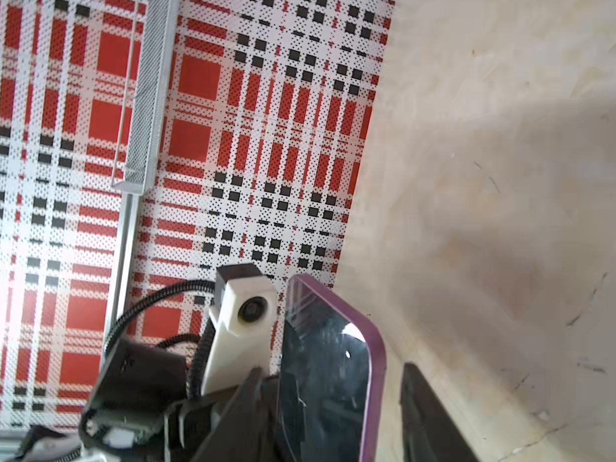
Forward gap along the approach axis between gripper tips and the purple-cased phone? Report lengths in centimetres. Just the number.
7.1
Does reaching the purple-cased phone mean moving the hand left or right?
left
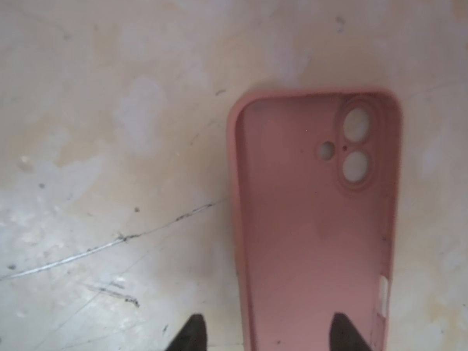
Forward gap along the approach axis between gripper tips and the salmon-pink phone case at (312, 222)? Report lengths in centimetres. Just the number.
4.0
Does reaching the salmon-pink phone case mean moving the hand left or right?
right
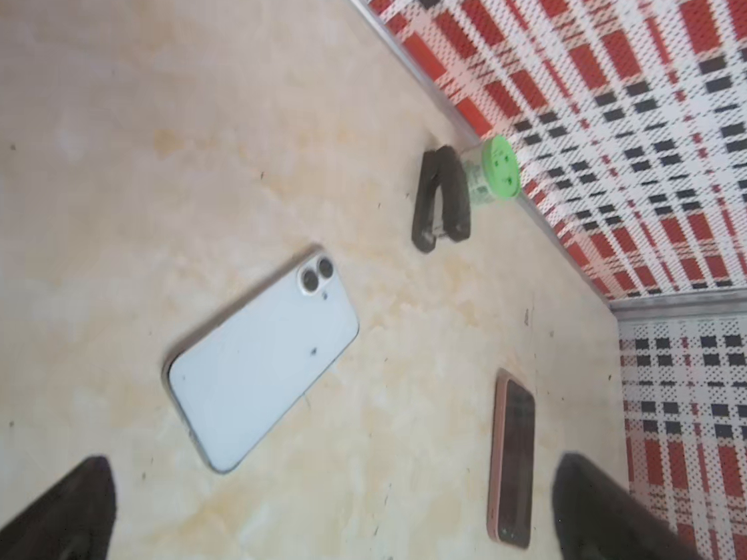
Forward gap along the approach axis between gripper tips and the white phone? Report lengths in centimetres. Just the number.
14.6
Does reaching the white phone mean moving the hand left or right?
left
